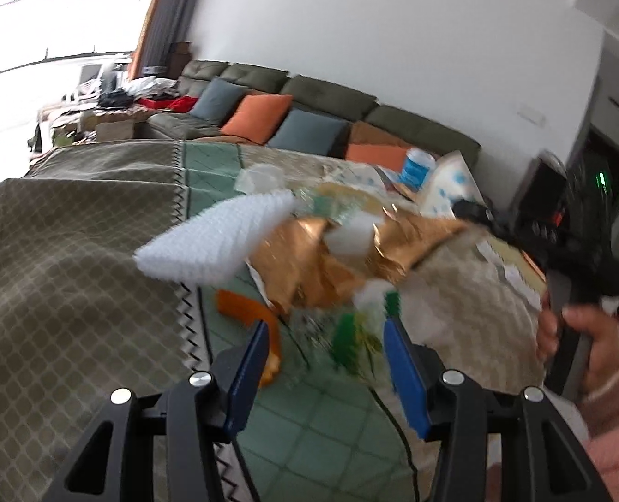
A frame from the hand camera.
The spot at pixel (285, 411) sits 0.116 meters from the camera.
The spot at pixel (112, 143) lies at roughly 0.276 meters from the camera.
As for the spot at pixel (263, 412) and the spot at pixel (230, 480), the farther away is the spot at pixel (263, 412).
Of the spot at pixel (96, 252) and the spot at pixel (506, 306), the more remote from the camera is the spot at pixel (506, 306).
The z-distance from the camera to the spot at pixel (229, 195) is 0.262 meters.
Measured in 3D, the distance from the spot at pixel (506, 306) to the spot at pixel (285, 411) is 0.256 meters.
Measured in 3D, the distance from the spot at pixel (230, 480) to the spot at pixel (229, 195) is 0.234 meters.
